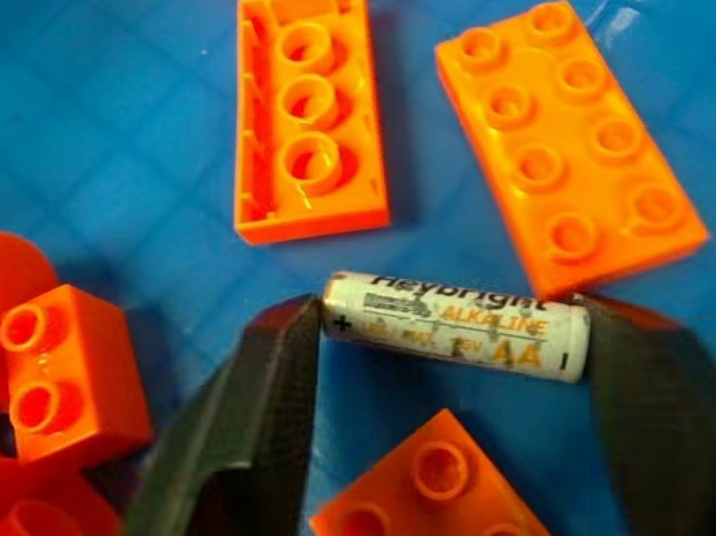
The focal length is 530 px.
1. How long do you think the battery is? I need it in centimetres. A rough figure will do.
5
